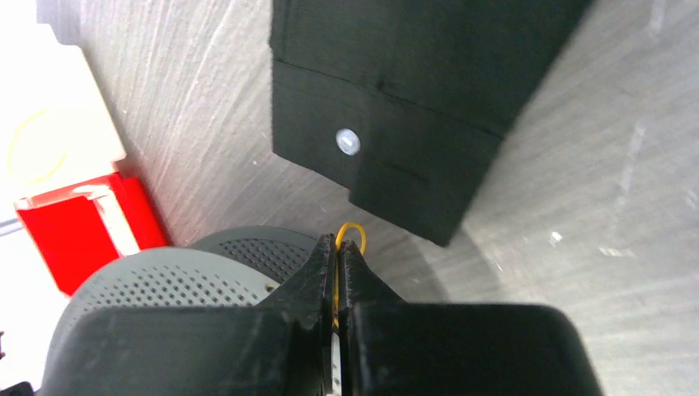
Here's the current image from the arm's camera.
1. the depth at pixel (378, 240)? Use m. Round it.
Approximately 0.18 m.
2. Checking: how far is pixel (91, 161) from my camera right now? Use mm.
Approximately 293 mm.
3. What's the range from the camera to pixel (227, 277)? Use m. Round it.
Approximately 0.15 m.
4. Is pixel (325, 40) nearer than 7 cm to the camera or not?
No.
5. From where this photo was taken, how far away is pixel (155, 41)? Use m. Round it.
Approximately 0.24 m.
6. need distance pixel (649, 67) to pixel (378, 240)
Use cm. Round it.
Approximately 12 cm.
